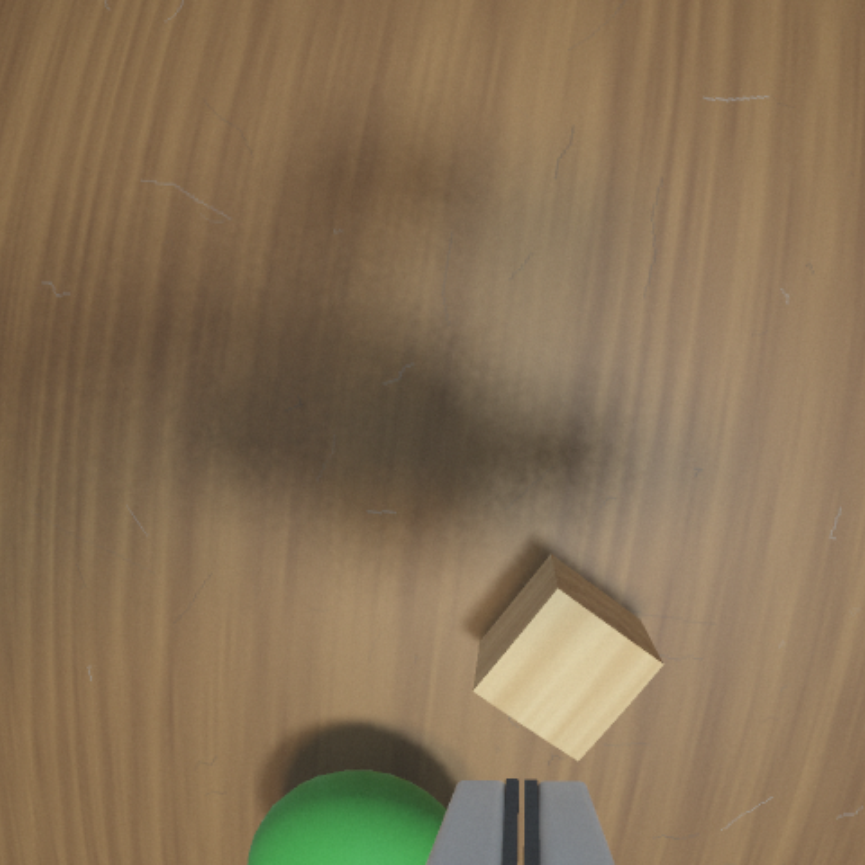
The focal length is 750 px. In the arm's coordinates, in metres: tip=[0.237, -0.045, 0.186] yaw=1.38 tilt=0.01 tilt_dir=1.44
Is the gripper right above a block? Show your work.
Block: pixel (564, 660)
Going straight down, the gripper lands at: (517, 574)
Gap right in the image ~ 0.012 m
Gap up in the image ~ -0.013 m
Image right, in the arm's axes = (cos(yaw), sin(yaw)) = (cos(1.38), sin(1.38)) = (0.190, 0.982)
Image up, in the arm's axes = (-sin(yaw), cos(yaw)) = (-0.982, 0.190)
Move = gap right * image right + gap up * image up = 0.012 * (0.190, 0.982) + (-0.013) * (-0.982, 0.190) = (0.015, 0.009) m
Target = tip + move = (0.237, -0.045) + (0.015, 0.009) = (0.252, -0.036) m
Distance to move = sqrt(0.015**2 + 0.009**2) = 0.017 m
Lined up (within 0.02 m)? 0.017 < 0.02, so yes
